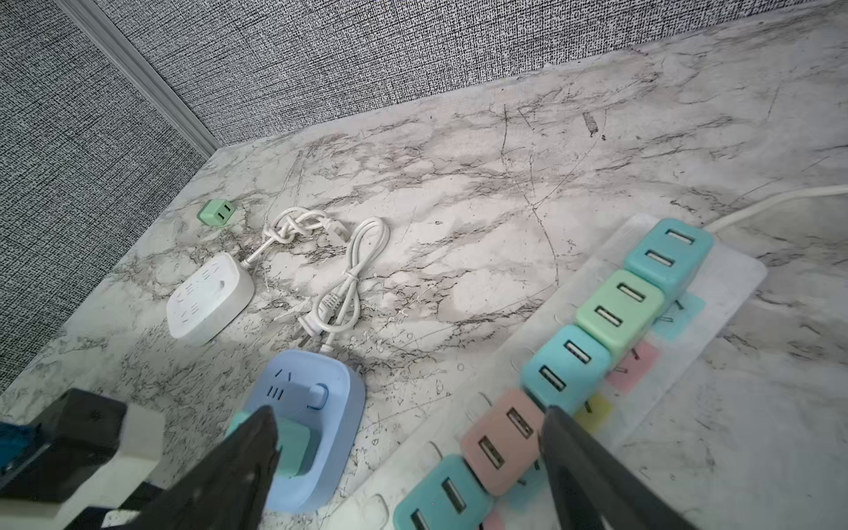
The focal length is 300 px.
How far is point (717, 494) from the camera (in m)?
0.156
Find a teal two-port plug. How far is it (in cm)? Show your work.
Pixel: (566, 369)
Endpoints: (537, 402), (595, 340)
Apparent size = √((595 − 537)² + (402 − 340)²) = 85 px
True size ≈ 4.2 cm
Depth = focal length × true size ÷ apparent size = 300 × 4.2 ÷ 85 = 14.8 cm
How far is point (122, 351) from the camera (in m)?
0.423
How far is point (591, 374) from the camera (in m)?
0.143
